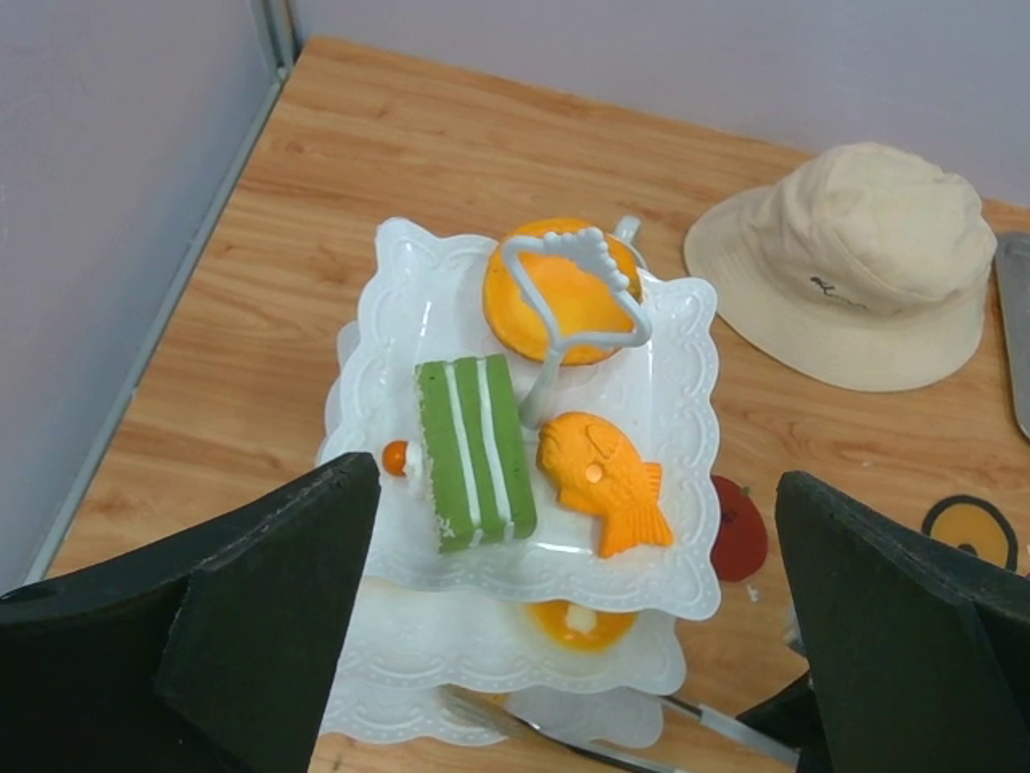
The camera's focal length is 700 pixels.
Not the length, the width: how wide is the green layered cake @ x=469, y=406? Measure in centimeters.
3.4 cm
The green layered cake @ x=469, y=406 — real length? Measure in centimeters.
6.5 cm
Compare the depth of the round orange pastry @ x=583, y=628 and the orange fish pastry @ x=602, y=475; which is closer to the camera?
the orange fish pastry
